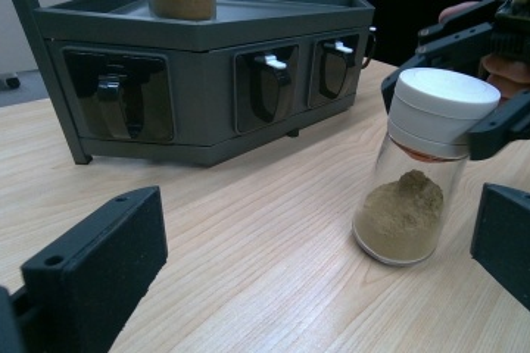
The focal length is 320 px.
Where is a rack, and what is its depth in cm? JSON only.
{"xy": [215, 81], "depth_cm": 28.2}
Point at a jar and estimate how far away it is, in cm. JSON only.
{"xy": [414, 199], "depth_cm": 21.0}
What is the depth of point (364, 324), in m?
0.200
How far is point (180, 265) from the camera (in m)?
0.227
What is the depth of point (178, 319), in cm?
19.3
